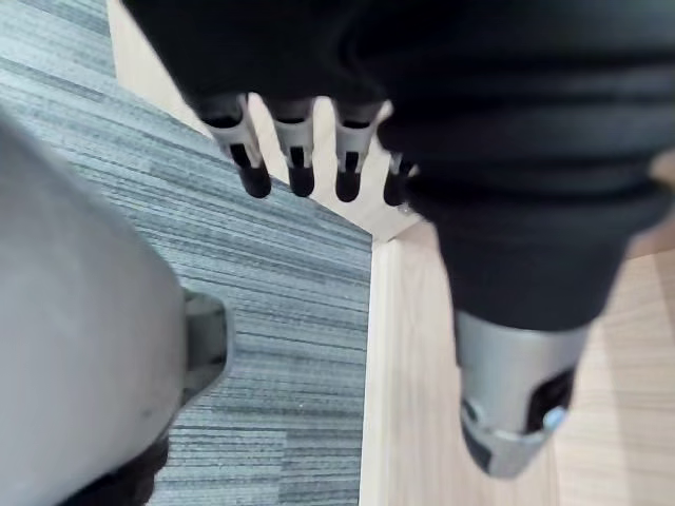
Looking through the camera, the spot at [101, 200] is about 64 millimetres away.
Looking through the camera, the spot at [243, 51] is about 58 millimetres away.
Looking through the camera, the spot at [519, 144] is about 41 millimetres away.
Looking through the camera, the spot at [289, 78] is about 62 millimetres away.
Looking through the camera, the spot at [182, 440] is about 375 millimetres away.
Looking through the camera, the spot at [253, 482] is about 396 millimetres away.
